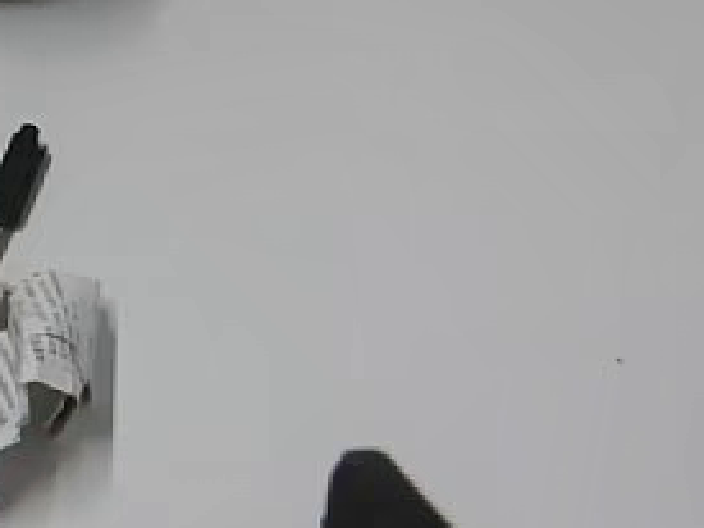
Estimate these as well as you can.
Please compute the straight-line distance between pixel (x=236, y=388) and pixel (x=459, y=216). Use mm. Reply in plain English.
Approximately 109 mm.
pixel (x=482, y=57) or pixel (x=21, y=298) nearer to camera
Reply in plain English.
Looks like pixel (x=21, y=298).
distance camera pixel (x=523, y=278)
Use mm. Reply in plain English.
441 mm from the camera.
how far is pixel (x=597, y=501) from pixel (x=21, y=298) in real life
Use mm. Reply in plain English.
approx 183 mm
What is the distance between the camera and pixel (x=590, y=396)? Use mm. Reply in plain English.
Maybe 414 mm.
